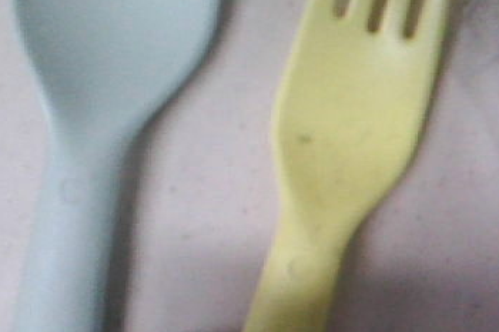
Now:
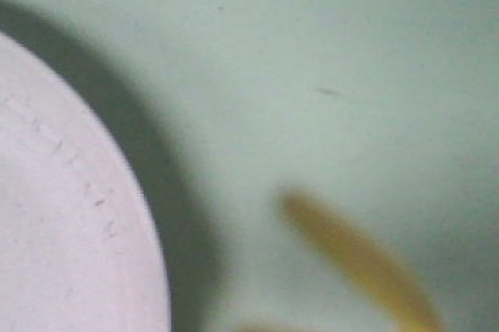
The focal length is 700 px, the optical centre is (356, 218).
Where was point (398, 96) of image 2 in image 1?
out of view
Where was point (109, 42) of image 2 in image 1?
out of view
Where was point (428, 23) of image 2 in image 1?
out of view
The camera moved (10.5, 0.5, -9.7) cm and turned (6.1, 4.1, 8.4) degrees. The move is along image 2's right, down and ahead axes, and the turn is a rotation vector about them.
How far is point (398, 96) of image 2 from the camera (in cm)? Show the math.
In image 1: out of view, so can't triangulate
Estimated depth ≈ 22.7 cm
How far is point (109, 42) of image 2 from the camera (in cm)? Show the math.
In image 1: out of view, so can't triangulate
Estimated depth ≈ 22.6 cm
